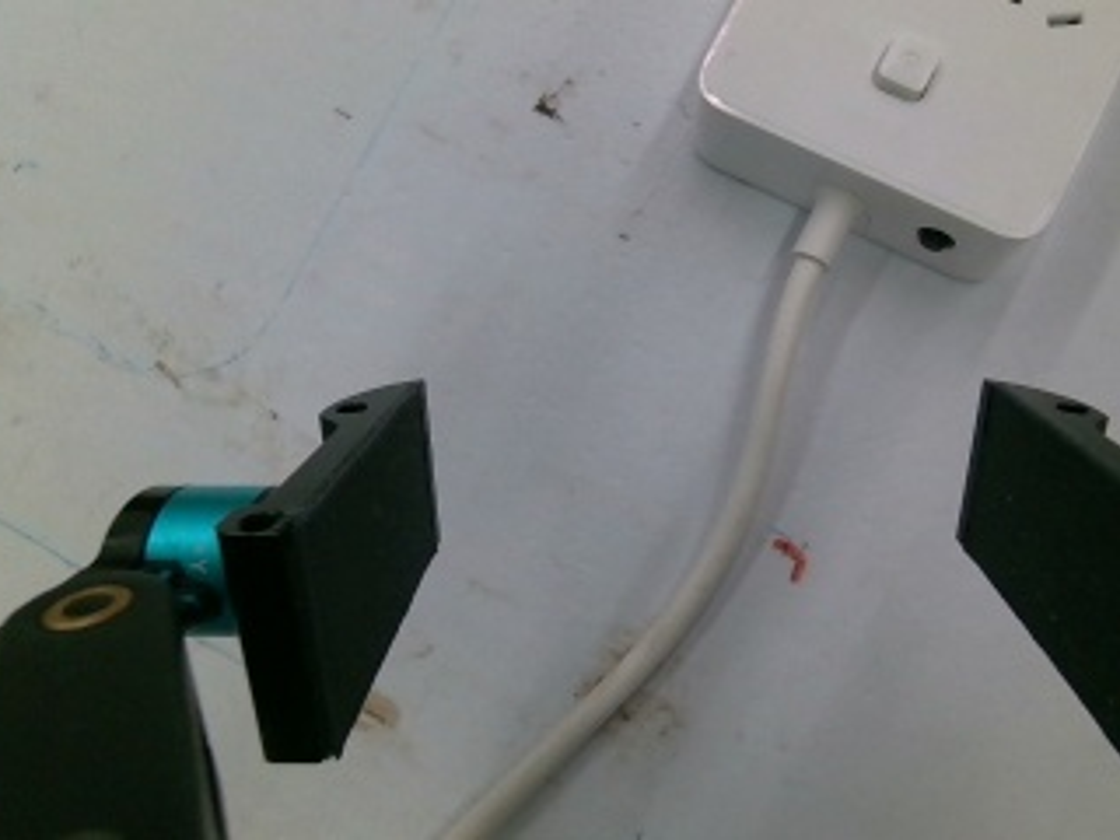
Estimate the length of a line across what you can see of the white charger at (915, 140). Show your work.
Real span ≈ 8.7 cm
Edges: (698, 140), (1086, 140)
Span in the image = 1086 - 698 = 388 px
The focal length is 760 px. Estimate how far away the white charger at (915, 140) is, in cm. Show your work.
Depth = focal length · real span / span in the image = 760 · 8.7 / 388 = 17.0 cm
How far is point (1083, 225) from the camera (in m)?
0.19
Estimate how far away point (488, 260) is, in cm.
20.3
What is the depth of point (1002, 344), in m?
0.19
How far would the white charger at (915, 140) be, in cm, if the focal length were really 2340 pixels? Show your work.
Depth = focal length · real span / span in the image = 2340 · 8.7 / 388 = 52.5 cm
